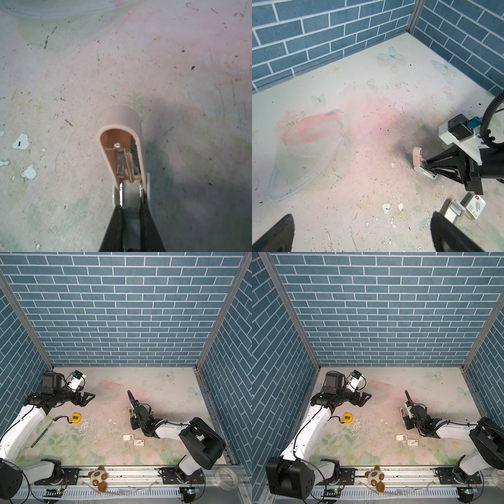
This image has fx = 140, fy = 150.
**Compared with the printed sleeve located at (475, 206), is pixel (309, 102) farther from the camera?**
yes

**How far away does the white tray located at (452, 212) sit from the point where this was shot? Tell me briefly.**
Approximately 347 millimetres.

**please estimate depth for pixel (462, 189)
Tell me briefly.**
Somewhere near 389 millimetres.

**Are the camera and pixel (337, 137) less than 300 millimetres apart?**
no

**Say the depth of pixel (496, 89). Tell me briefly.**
About 675 millimetres.

